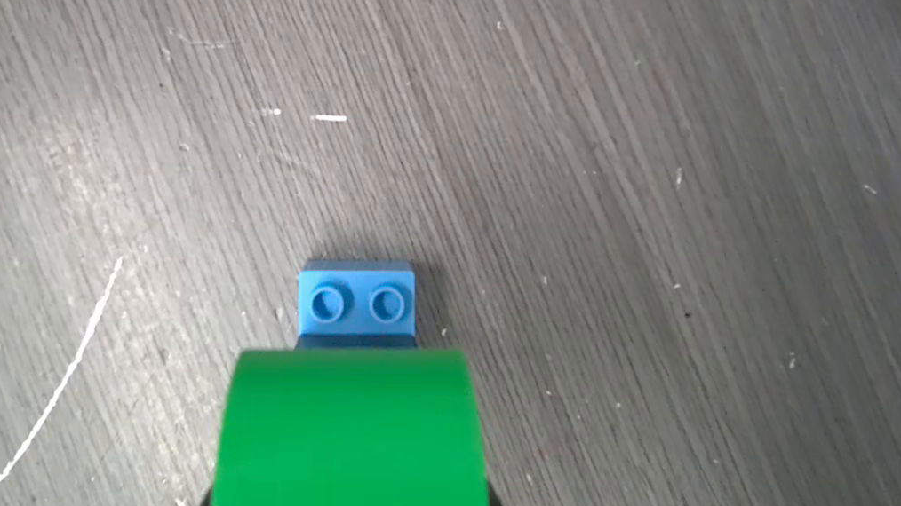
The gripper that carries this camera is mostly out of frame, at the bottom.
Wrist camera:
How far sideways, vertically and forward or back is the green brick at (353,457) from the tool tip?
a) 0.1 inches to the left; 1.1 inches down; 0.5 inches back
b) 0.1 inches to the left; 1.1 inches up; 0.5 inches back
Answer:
b) 0.1 inches to the left; 1.1 inches up; 0.5 inches back
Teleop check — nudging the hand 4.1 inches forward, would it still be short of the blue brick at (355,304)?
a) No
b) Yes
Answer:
a) No
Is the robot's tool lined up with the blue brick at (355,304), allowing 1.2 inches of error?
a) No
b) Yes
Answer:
b) Yes
